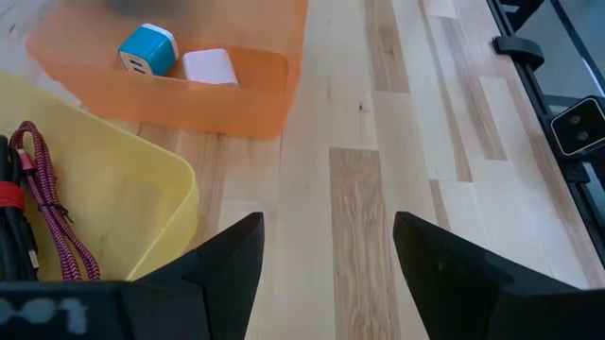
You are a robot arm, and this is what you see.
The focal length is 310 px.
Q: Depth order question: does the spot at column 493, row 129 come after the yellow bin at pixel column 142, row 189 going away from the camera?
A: yes
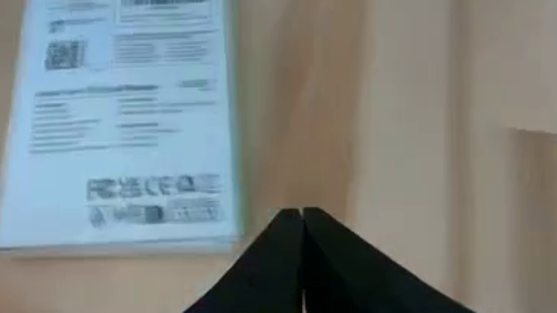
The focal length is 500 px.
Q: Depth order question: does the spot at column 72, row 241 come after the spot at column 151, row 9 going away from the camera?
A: no
